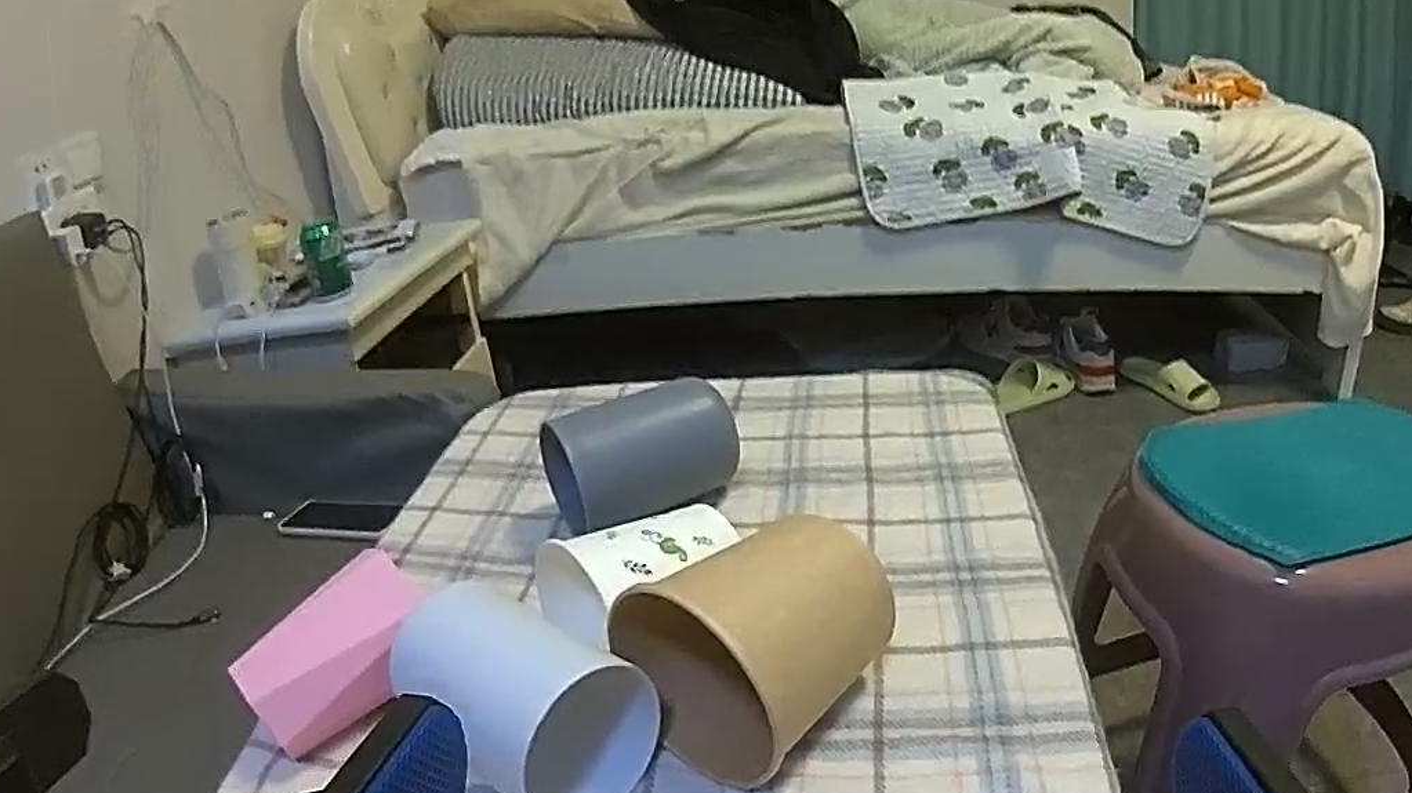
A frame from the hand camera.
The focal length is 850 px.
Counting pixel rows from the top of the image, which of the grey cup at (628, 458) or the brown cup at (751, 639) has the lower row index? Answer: the grey cup
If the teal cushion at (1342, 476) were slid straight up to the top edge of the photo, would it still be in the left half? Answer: no
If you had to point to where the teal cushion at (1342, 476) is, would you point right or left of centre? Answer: right
